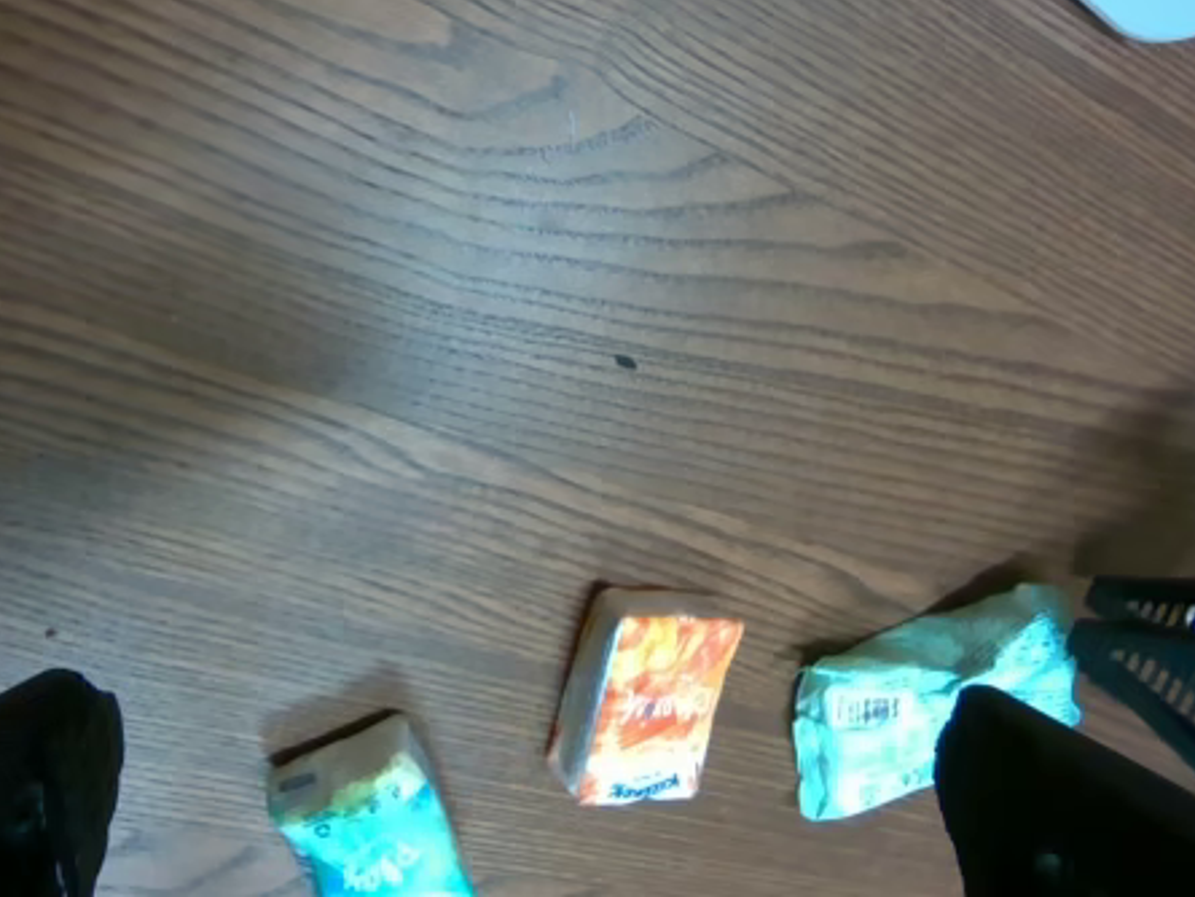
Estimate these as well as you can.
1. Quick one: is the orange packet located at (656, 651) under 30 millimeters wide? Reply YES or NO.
NO
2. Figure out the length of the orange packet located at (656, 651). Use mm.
78 millimeters
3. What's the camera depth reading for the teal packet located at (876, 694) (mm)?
341 millimeters
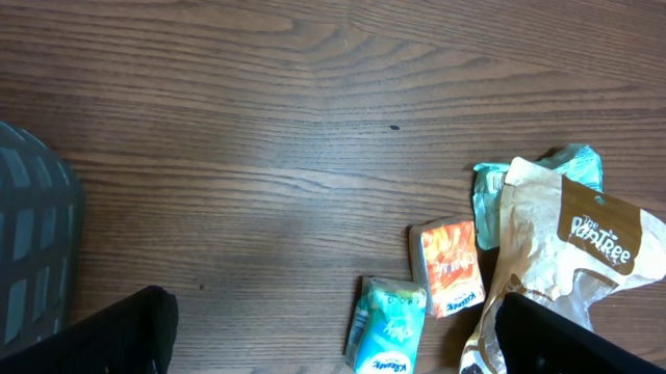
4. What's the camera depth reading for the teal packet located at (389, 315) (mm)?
257 millimeters
